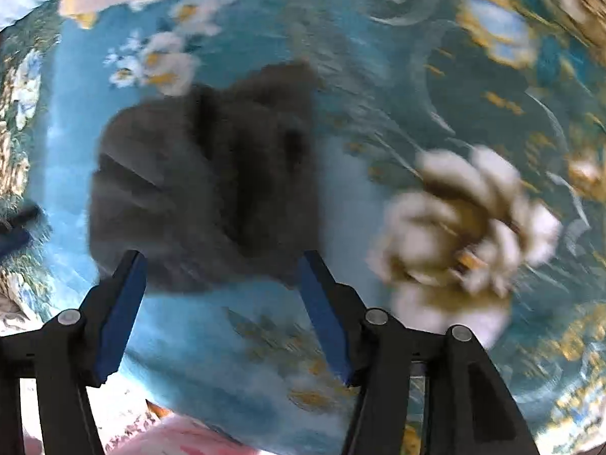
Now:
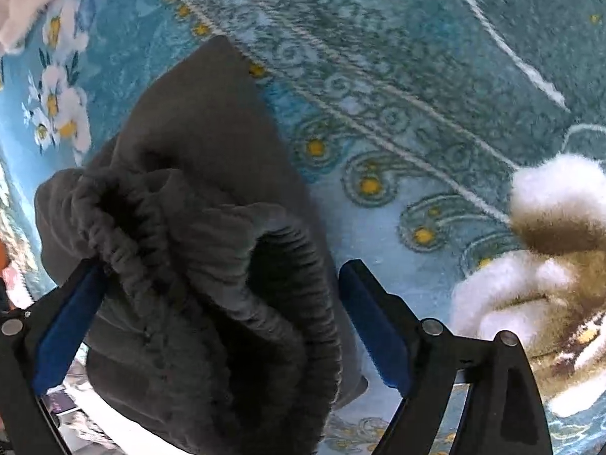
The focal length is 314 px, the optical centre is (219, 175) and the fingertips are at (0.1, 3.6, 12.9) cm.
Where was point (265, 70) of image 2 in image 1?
[324, 85]
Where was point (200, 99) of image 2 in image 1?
[281, 84]
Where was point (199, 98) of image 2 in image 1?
[280, 83]
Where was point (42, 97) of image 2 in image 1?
[144, 50]
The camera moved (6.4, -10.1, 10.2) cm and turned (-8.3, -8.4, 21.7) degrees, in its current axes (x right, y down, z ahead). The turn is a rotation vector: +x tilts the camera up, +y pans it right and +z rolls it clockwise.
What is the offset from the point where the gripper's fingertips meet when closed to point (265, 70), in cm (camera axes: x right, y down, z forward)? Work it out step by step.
Match in image 1: (324, 85)
Lens distortion: too large to triangulate
Depth: about 11.2 cm
Right of the camera: about 1.7 cm
Down from the camera: about -3.9 cm
From the fingertips = (right, down, depth) - fingertips = (1.7, -3.9, 11.2) - (0.1, 3.6, 12.9) = (1.6, -7.5, -1.7) cm
Would closing now pinch that exact spot? no
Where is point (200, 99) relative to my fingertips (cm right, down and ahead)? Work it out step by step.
Match in image 1: (281, 84)
Lens distortion: too large to triangulate
Depth: about 11.8 cm
Right of the camera = (x - centre x) * depth / focal length = (200 - 219) * 11.8 / 314 = -0.7 cm
Down from the camera = (y - centre y) * depth / focal length = (99 - 175) * 11.8 / 314 = -2.9 cm
From the fingertips = (right, down, depth) - fingertips = (-0.7, -2.9, 11.8) - (0.1, 3.6, 12.9) = (-0.8, -6.5, -1.1) cm
Would closing now pinch that exact spot? no
